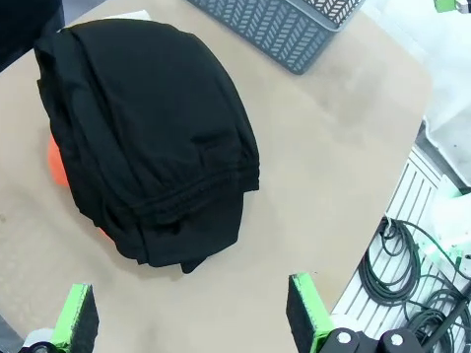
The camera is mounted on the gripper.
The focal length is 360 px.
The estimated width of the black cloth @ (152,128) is 0.192 m.
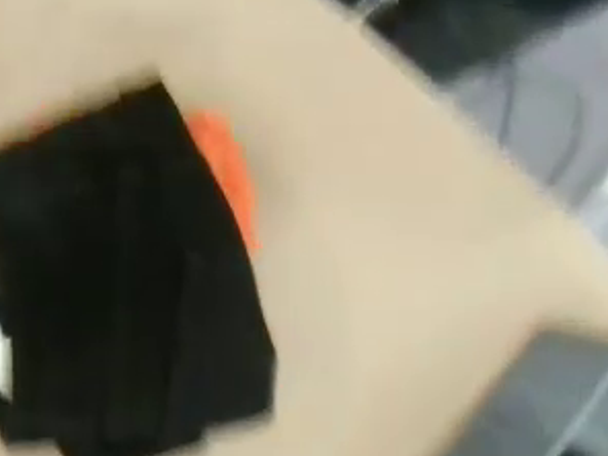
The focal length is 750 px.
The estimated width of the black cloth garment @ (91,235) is 0.141 m.
